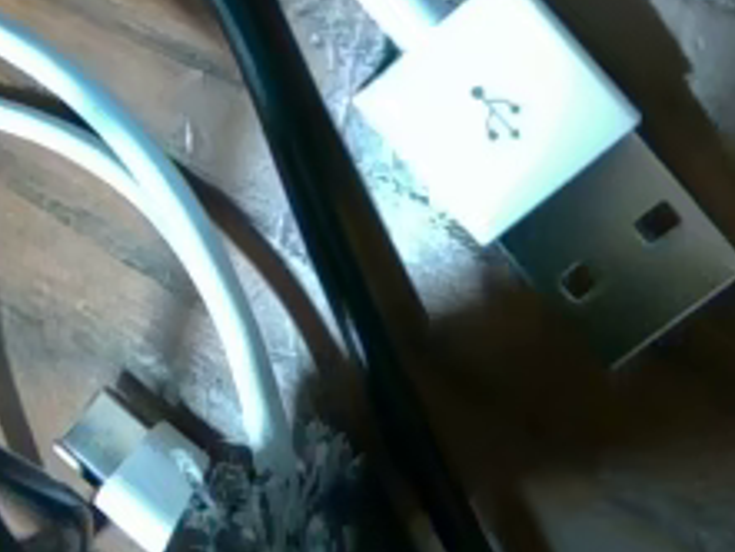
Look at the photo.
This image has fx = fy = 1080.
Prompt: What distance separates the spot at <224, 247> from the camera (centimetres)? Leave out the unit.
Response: 9.2

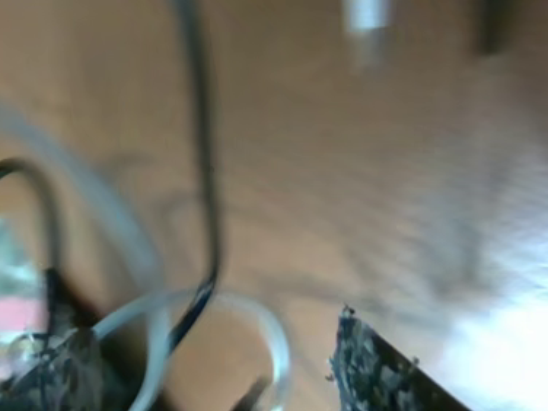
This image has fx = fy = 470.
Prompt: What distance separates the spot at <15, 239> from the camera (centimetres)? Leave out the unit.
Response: 67.5

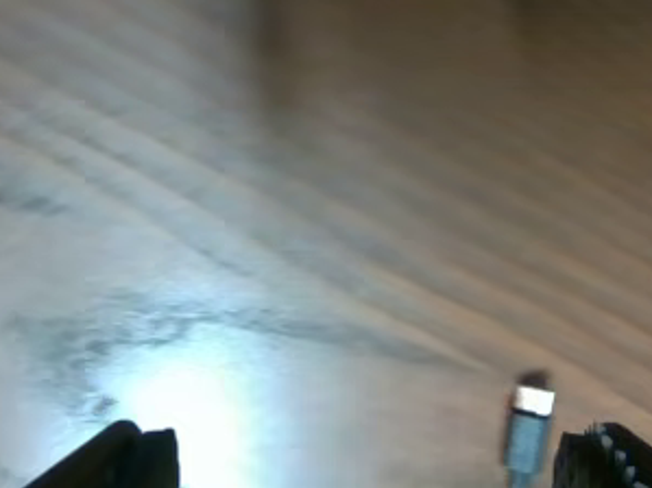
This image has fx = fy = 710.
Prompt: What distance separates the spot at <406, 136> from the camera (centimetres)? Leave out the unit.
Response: 16.2

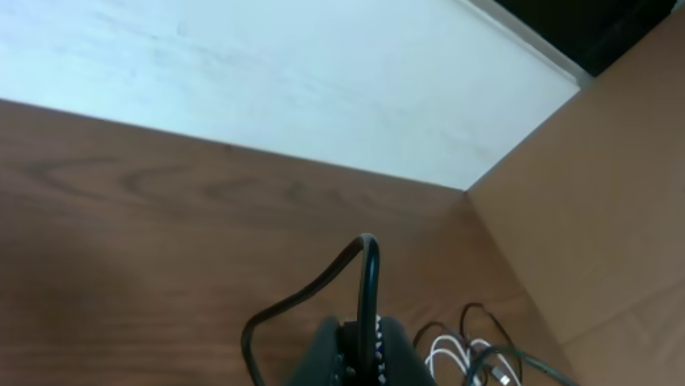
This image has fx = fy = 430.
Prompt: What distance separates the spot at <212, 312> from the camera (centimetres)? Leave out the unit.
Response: 48.1

